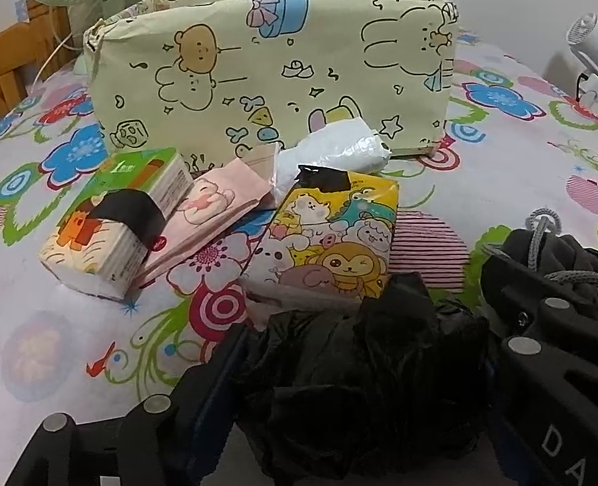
The estimated depth of the surface at <129, 123> from the camera is 6.9 in.
The camera is separated from the surface at <412, 127> by 7.9 in.
From where the picture was taken, the surface at <585, 117> is about 11.1 in away.
The direct distance between the surface at <155, 81> and the surface at <585, 117> works out to 14.9 in.
Looking through the camera, the surface at <155, 81> is about 6.4 in away.
The distance from the camera to the surface at <424, 89> is 7.3 in.
